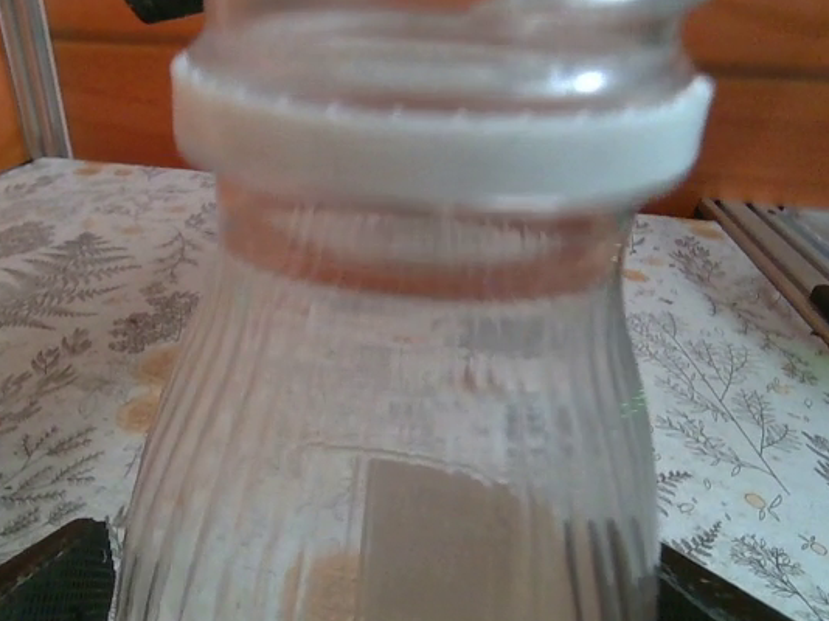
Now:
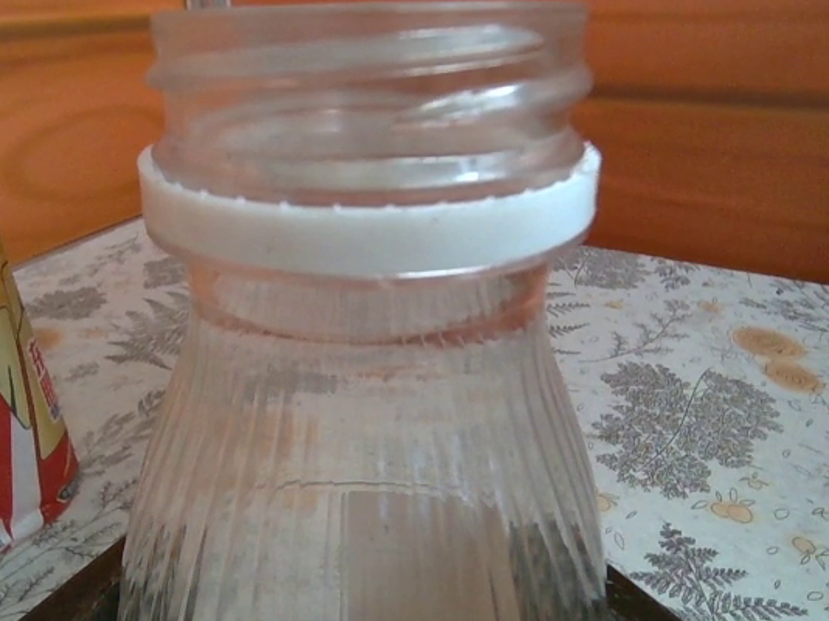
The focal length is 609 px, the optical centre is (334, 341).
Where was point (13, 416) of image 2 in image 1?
out of view
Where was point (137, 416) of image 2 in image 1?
[34, 375]
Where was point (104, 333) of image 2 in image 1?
out of view
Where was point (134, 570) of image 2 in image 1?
on the gripper
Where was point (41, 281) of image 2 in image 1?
out of view
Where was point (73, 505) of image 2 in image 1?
out of view
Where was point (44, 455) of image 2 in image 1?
out of view
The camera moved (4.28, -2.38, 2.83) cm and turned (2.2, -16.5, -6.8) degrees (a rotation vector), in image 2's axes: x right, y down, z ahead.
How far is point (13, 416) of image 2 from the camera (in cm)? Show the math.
Same point in image 1: out of view, so can't triangulate
Depth ≈ 23.2 cm
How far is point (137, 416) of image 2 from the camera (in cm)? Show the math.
Same point in image 1: (34, 375)
Lens distortion: small
Without the rotation = (34, 375) rotated by (-2.2, 16.5, 6.8) degrees = (226, 372)
Disparity in x = 226 - 137 = 89 px
Pixels from centre = 226 - 334 = -108 px
Depth = (focal length * move right - pixels from centre * move ahead) / disparity = (609 * 4.28 - (-108) * 2.83) / 89 = (2606.52 - (-305.64)) / 89 = 2912.16 / 89 = 32.7 cm
